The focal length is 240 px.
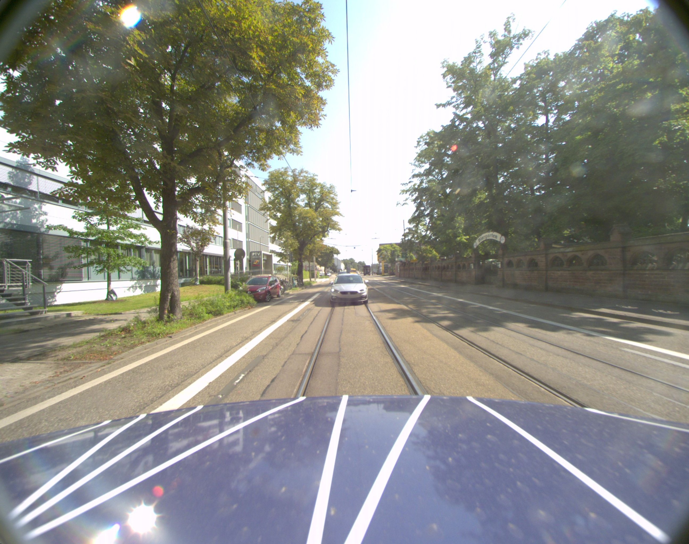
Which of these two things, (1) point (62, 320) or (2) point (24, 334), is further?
(1) point (62, 320)

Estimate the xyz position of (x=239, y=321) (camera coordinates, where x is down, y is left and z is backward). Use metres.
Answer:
(1.69, 3.87, -8.82)

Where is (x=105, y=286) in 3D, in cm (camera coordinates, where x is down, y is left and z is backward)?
(78, 1578, -1590)

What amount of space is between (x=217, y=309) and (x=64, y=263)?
12.1m

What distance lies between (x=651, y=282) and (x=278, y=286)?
55.5 feet

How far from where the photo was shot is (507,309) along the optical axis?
9487 mm

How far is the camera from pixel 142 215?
6.93 meters

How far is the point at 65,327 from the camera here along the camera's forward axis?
8.34 m

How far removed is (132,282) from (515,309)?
24.0 meters

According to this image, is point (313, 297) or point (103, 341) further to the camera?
point (313, 297)

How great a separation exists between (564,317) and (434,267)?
73.0 feet

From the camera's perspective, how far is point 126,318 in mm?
9768

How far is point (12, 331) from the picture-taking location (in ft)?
25.4

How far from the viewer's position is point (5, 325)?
7936 millimetres

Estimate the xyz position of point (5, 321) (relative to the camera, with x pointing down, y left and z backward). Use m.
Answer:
(1.70, 12.35, -8.78)

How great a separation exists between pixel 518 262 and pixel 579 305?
236 inches

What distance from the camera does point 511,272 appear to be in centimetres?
1531

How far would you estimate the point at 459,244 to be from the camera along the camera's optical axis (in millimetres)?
34874

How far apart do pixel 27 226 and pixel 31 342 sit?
10.2 meters

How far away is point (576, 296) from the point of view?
1095 cm

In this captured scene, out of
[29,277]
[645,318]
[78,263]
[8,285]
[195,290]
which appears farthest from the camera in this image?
[195,290]

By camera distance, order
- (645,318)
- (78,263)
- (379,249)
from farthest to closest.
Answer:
1. (379,249)
2. (78,263)
3. (645,318)
